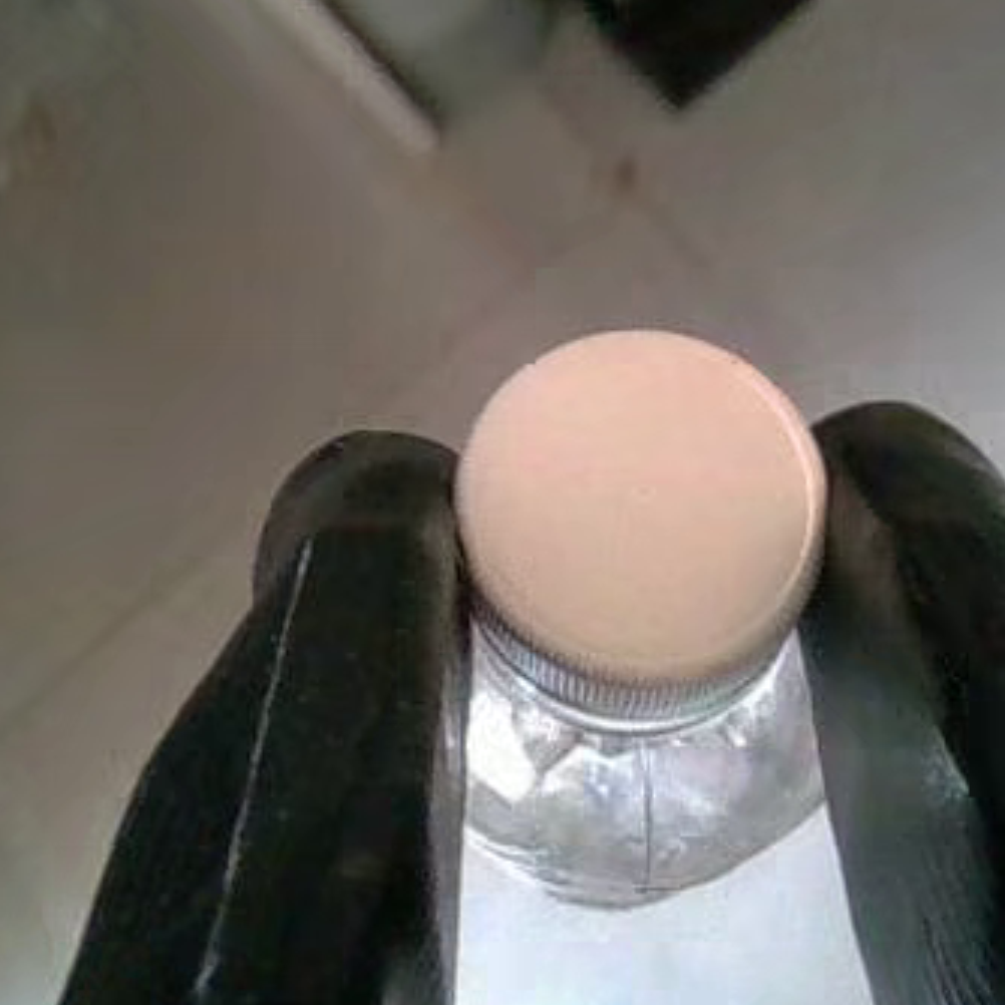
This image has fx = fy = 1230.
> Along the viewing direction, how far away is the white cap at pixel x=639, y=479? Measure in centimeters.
8.6 cm
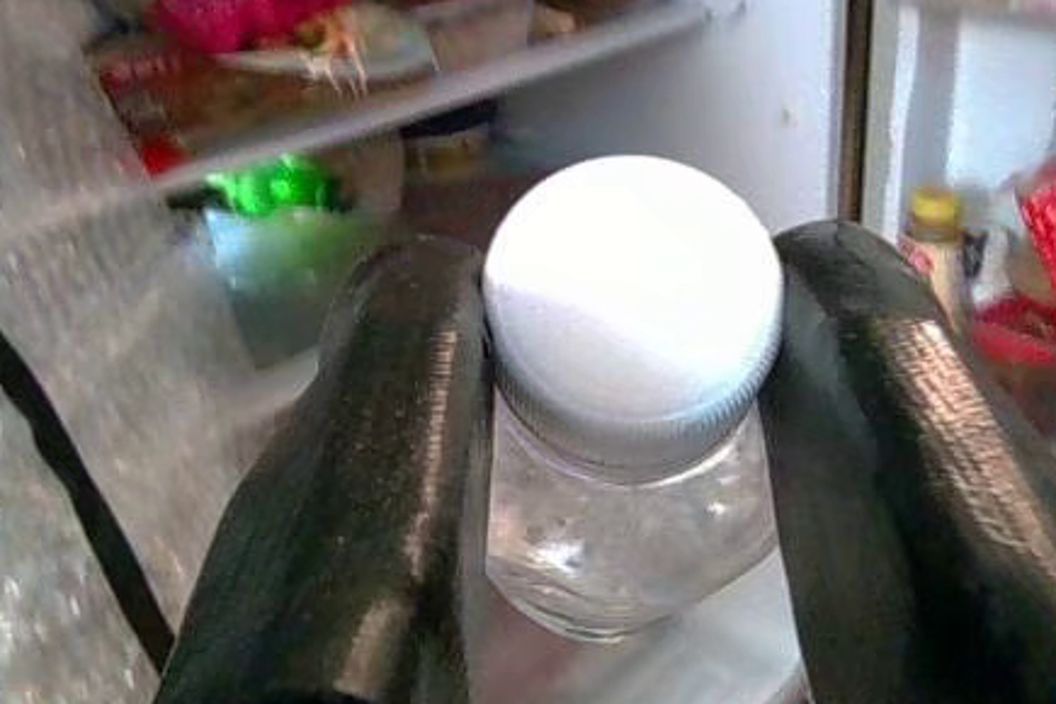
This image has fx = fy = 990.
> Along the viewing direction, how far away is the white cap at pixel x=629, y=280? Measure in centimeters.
9.0 cm
